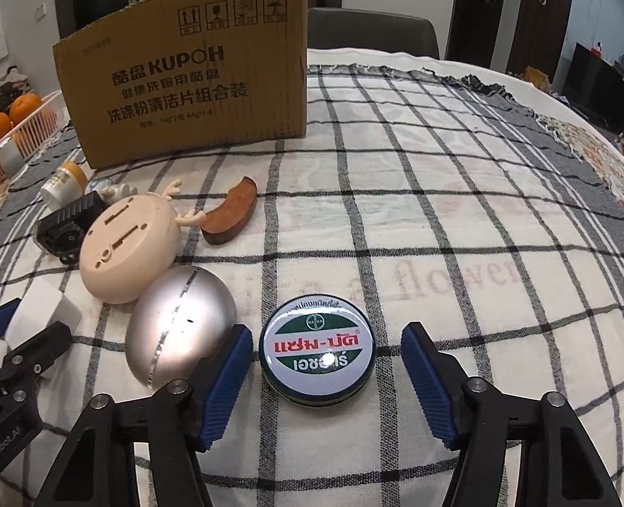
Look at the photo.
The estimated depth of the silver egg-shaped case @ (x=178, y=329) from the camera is four inches.
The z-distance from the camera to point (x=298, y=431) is four inches.
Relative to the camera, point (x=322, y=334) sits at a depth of four inches.
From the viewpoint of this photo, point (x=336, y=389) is four inches away.
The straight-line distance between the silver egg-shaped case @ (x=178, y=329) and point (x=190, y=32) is eight inches.
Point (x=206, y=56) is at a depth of seven inches.
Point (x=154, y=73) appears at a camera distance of seven inches.
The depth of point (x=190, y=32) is six inches.
